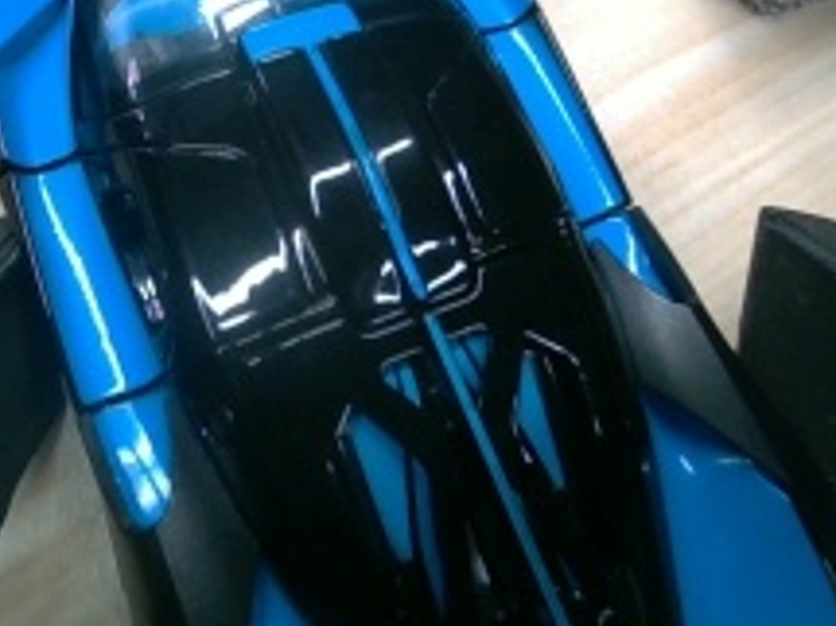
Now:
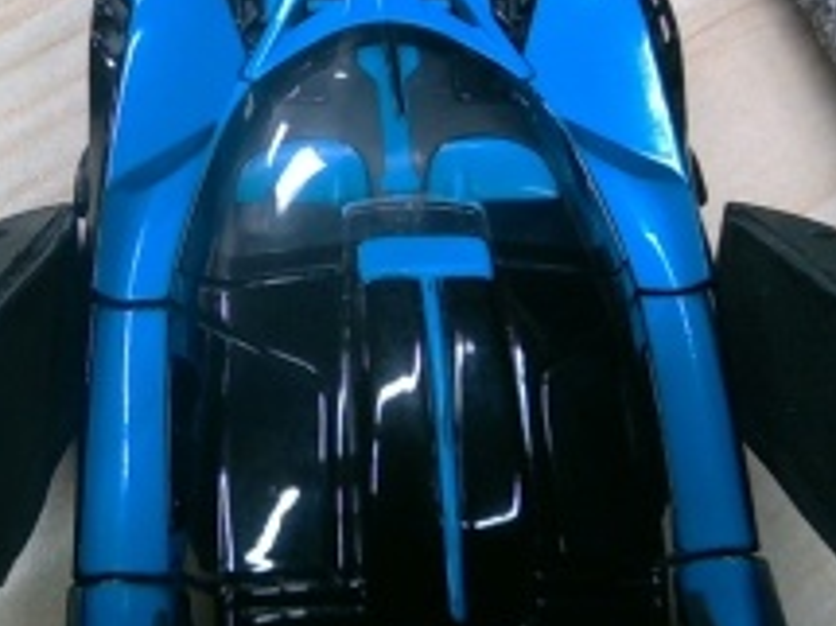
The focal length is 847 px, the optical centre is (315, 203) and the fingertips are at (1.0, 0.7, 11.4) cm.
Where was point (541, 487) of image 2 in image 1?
[431, 136]
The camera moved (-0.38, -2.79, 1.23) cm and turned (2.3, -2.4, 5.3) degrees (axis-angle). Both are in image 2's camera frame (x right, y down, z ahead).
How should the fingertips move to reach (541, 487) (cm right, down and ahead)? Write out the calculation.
In image 1: (431, 136)
Lens distortion: small
Without the rotation = (431, 136) rotated by (-2.3, 2.4, -5.3) degrees = (462, 158)
Shift in y = 158 - 487 = -329 px
Pixels from centre = 158 - 203 = -45 px
Depth = (focal length · move down - pixels from centre · move ahead) / shift = (847 · (-2.79) - (-45) · 1.23) / (-329) = (-2363.13 - (-55.35)) / (-329) = -2307.78 / (-329) = 7.0 cm
Right of the camera = (x - centre x) · depth / focal length = (541 - 315) · 7.0 / 847 = 1.9 cm
Down from the camera = (y - centre y) · depth / focal length = (487 - 203) · 7.0 / 847 = 2.3 cm
Offset = (right, down, depth) - fingertips = (1.9, 2.3, 7.0) - (1.0, 0.7, 11.4) = (0.9, 1.6, -4.4) cm
Between the fingers? maybe
